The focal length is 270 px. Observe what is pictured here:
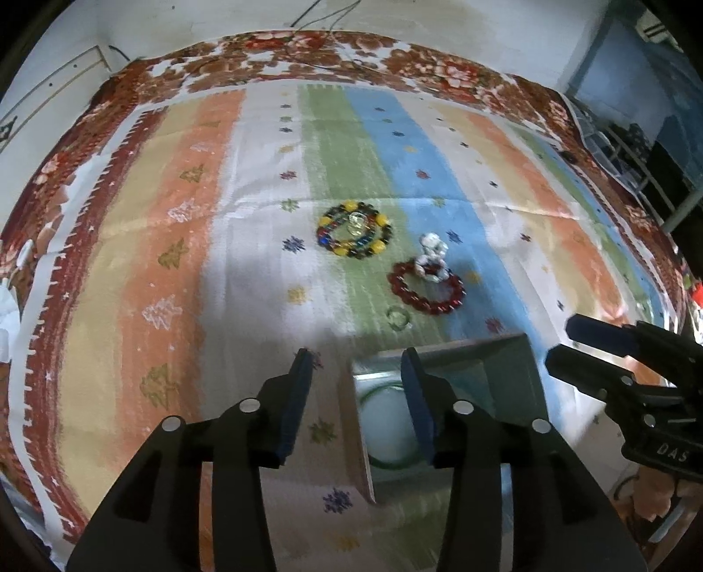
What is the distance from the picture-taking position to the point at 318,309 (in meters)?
0.235

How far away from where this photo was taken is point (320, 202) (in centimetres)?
29.9

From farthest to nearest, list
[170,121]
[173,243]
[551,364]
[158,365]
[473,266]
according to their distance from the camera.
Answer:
[170,121] > [473,266] > [173,243] > [158,365] > [551,364]

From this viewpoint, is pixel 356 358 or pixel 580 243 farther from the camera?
pixel 580 243

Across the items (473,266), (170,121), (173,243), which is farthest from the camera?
(170,121)

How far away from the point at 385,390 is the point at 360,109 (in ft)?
1.631

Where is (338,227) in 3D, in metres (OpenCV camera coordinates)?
(-0.019, -0.068, 0.284)

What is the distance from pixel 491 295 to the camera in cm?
27.6

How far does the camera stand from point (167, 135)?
1.092 feet

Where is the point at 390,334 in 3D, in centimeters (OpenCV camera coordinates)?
(3.0, 3.9, 23.8)

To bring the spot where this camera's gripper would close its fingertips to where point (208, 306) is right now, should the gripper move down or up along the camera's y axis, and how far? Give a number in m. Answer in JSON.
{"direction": "up", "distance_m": 0.022}

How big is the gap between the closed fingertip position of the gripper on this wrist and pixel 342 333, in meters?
0.100

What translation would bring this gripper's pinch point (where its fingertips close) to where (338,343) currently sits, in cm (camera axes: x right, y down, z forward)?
(-1.5, 0.9, 9.4)

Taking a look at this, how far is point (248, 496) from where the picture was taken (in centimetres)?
4.4

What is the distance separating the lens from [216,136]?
33.8cm

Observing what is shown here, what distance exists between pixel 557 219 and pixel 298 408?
0.544m

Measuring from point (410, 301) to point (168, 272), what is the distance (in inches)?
9.59

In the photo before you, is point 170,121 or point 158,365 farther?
point 170,121

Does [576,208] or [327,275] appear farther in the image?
[576,208]

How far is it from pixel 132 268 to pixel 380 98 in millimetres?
579

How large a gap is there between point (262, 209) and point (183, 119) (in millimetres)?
339

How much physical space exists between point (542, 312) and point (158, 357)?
408 mm

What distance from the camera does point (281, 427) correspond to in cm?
7.1

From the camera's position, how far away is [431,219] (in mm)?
318

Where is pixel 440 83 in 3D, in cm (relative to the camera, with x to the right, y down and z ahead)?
(27.3, -67.1, 65.5)

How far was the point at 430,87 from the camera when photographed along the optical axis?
620 mm

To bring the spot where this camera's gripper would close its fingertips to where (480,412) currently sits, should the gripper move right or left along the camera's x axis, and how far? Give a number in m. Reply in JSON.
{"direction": "right", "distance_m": 0.039}
